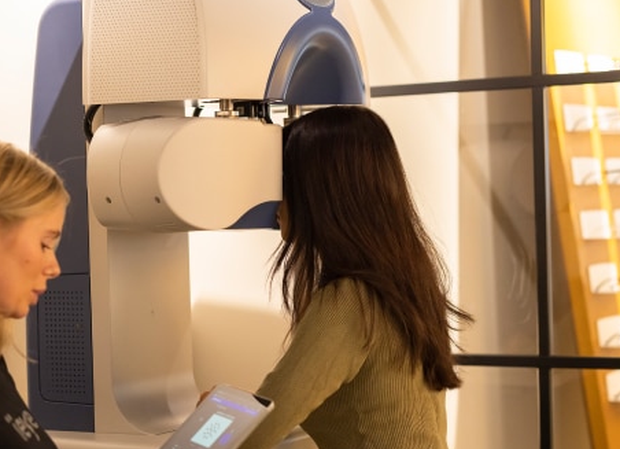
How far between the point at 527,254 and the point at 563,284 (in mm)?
112

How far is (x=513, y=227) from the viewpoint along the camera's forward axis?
2995mm

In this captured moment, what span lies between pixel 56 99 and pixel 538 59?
117 centimetres

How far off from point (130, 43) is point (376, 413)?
0.75m

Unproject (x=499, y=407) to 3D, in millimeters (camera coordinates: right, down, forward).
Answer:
(466, 448, 3013)

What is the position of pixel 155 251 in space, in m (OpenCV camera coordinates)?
(-0.30, 0.05, 2.35)

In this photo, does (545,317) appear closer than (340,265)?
No

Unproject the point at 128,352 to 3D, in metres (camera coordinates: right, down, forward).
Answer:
(-0.34, 0.24, 2.31)

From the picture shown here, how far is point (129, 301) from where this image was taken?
2.31 meters

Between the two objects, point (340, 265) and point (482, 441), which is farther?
point (482, 441)

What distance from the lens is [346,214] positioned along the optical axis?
1.94 m

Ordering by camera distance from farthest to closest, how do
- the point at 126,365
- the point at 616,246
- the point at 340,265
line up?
the point at 616,246 → the point at 126,365 → the point at 340,265

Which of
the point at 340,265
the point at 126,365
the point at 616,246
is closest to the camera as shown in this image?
the point at 340,265

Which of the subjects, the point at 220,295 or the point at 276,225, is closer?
the point at 276,225

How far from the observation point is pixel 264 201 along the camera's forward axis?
211 centimetres

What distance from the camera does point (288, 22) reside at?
7.22 feet

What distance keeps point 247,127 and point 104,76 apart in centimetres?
26

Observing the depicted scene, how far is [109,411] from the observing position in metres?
2.32

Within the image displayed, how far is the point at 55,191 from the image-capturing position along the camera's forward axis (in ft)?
4.99

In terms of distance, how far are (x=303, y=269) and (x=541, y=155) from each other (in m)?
1.15

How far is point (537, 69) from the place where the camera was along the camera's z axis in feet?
9.63

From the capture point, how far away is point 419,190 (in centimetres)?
310

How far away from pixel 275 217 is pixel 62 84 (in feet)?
1.86
